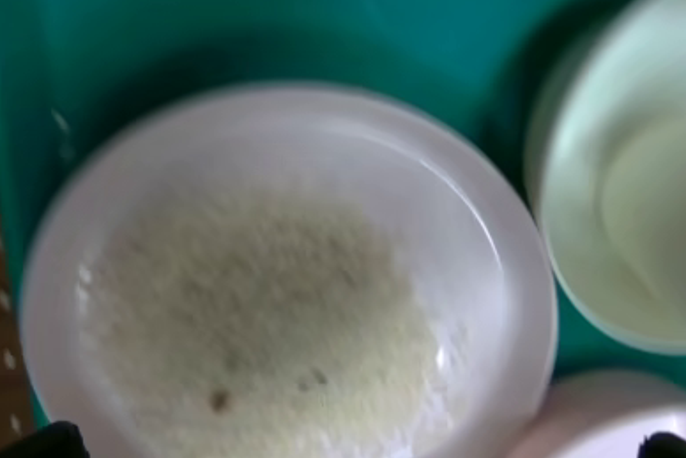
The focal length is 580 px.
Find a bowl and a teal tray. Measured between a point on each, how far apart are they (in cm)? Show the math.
Bowl: pixel (329, 142), depth ≈ 18.9 cm
Teal tray: pixel (124, 18), depth ≈ 17.6 cm
Gap in the image plane ≈ 7.2 cm
Depth gap = 18.9 - 17.6 = 1.3 cm
Straight-line distance = sqrt(gap in the image plane^2 + depth gap^2) = sqrt(7.2^2 + 1.3^2) = 7.3 cm
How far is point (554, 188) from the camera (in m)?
0.198
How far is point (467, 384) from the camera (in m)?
0.234
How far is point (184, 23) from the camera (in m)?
0.179
